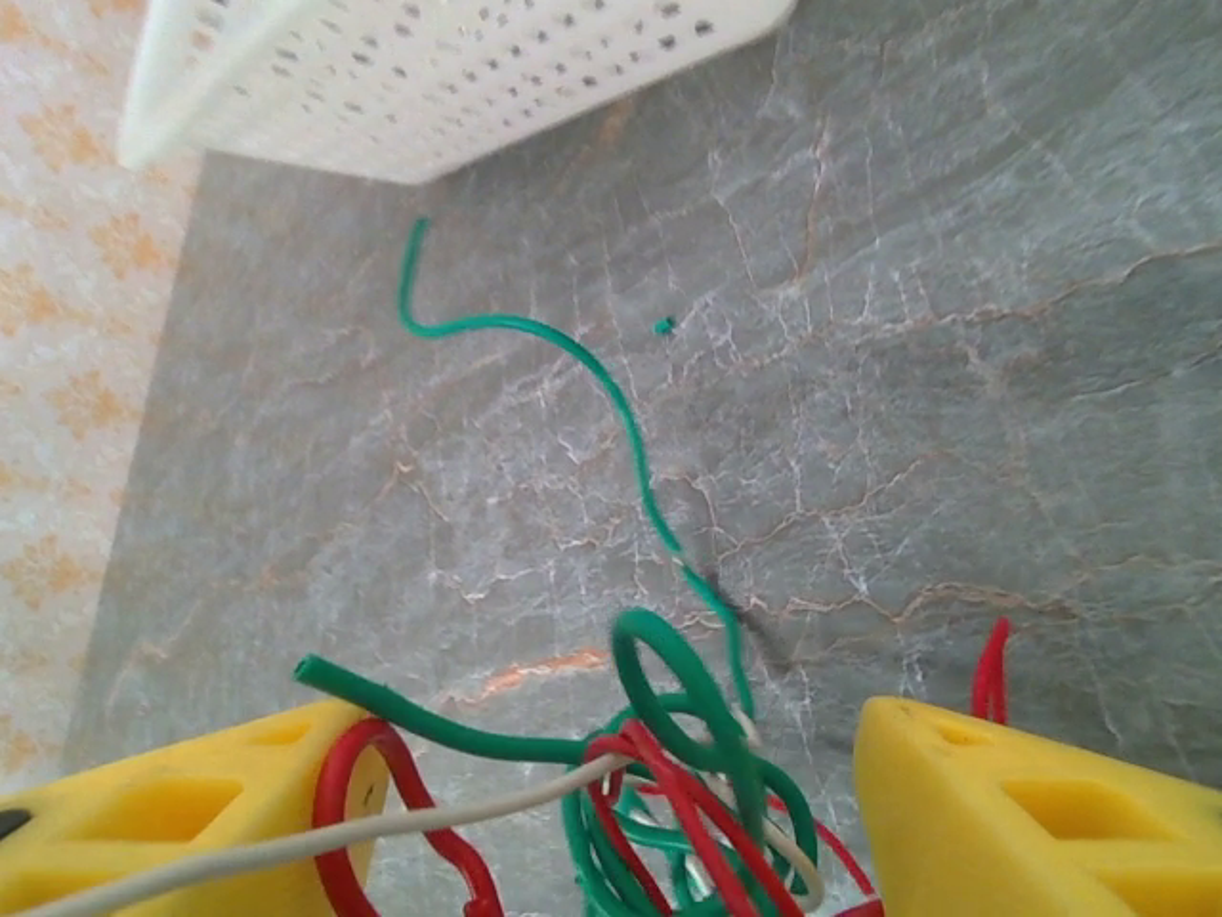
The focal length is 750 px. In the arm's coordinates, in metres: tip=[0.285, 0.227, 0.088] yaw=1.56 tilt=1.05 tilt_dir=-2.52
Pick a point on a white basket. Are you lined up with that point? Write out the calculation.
White basket: pixel (392, 90)
Spot straight below the gripper: (890, 721)
Offset right in the picture ≈ -0.096 m
Offset up in the picture ≈ 0.171 m
Picture right, in the arm's axes = (cos(yaw), sin(yaw)) = (cos(1.56), sin(1.56)) = (0.011, 1.000)
Picture up, in the arm's axes = (-sin(yaw), cos(yaw)) = (-1.000, 0.011)
Move = offset right * picture right + offset up * picture up = -0.096 * (0.011, 1.000) + 0.171 * (-1.000, 0.011) = (-0.172, -0.094) m
Goal = tip + move = (0.285, 0.227) + (-0.172, -0.094) = (0.113, 0.133) m
Distance to move = sqrt((-0.172)^2 + (-0.094)^2) = 0.196 m
Lined up (within 0.02 m)? 0.196 >= 0.02, so no
